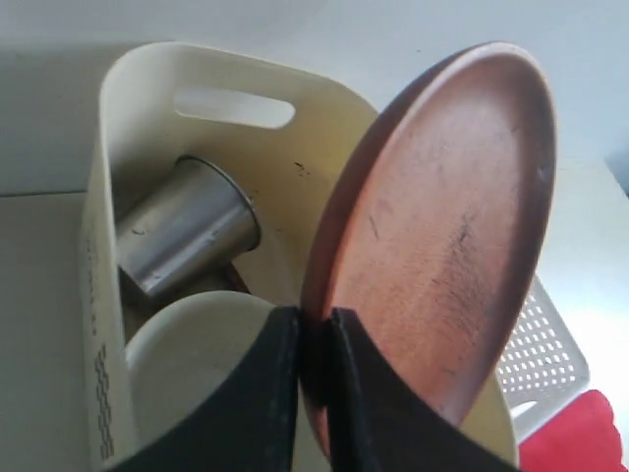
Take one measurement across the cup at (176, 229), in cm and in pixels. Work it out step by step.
Actual span ≈ 5.6 cm
Opposite edges: (155, 192), (202, 273)
Span in the image = √((202 - 155)² + (273 - 192)²) = 94 px
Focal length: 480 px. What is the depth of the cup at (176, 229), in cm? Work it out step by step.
Distance = focal length × actual span / span in the image = 480 × 5.6 / 94 = 28.6 cm
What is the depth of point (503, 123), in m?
0.17
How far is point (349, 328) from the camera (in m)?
0.10
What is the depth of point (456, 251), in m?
0.18
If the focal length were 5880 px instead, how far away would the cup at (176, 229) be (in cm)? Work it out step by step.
Distance = focal length × actual span / span in the image = 5880 × 5.6 / 94 = 350.3 cm
